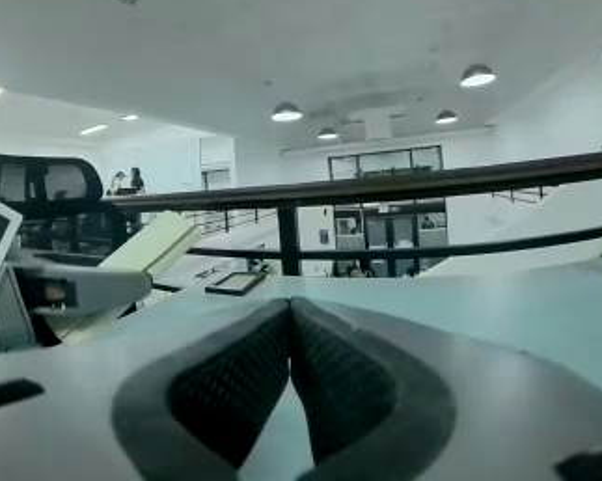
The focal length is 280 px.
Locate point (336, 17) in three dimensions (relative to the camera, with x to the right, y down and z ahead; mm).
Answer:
(508, -2893, 2930)

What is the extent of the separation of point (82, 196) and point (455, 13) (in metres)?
4.578

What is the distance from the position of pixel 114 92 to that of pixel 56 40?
0.924 m

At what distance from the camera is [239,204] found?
0.957 m

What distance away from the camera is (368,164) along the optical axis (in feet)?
22.483

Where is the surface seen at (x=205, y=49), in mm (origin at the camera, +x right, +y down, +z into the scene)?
(-1426, -2752, 3355)

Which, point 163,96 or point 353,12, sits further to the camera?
point 163,96

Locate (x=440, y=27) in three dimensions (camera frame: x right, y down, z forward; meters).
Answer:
(2.128, -2.980, 3.082)

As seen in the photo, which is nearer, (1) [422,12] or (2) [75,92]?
(2) [75,92]

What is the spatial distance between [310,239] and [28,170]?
7100mm

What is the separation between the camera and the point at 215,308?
0.645 metres

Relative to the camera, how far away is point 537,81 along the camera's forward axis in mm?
3473

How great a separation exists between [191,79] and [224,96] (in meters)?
0.851

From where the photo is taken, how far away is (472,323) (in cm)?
46.3

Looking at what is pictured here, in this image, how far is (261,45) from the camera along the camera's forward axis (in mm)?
3424

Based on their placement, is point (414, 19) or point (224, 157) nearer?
point (414, 19)

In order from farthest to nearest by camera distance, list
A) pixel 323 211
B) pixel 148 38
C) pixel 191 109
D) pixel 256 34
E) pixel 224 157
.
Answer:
1. pixel 323 211
2. pixel 224 157
3. pixel 191 109
4. pixel 256 34
5. pixel 148 38

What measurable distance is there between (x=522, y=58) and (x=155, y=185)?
7882mm

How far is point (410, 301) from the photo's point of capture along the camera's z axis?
596 millimetres

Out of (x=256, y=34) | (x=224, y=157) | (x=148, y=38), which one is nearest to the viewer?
(x=148, y=38)

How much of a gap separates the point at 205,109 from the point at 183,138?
2.260 m

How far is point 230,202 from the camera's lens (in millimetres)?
964

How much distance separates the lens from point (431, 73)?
14.357ft
